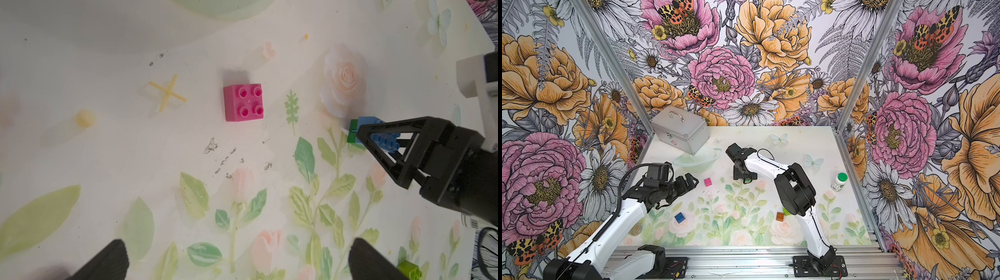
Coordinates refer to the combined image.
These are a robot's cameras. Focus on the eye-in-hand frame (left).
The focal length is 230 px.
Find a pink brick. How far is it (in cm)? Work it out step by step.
Position in the image: (243, 102)
Edges: (224, 104), (262, 101)
Size in pixels = √((262 − 224)² + (104 − 101)²) = 38 px
Real size ≈ 3.7 cm
Depth = focal length × real size ÷ size in pixels = 230 × 3.7 ÷ 38 = 22.4 cm
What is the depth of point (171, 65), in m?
0.20
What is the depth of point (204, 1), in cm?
21.1
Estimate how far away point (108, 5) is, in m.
0.17
